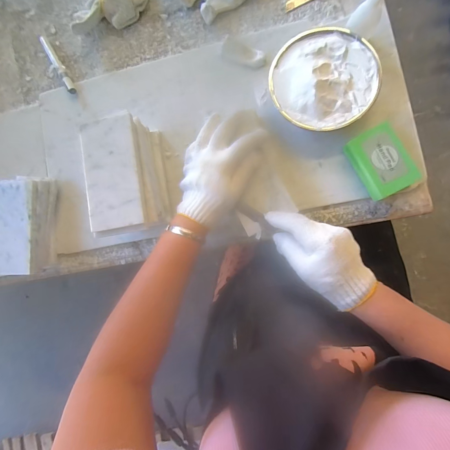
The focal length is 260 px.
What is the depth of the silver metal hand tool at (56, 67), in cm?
46.7
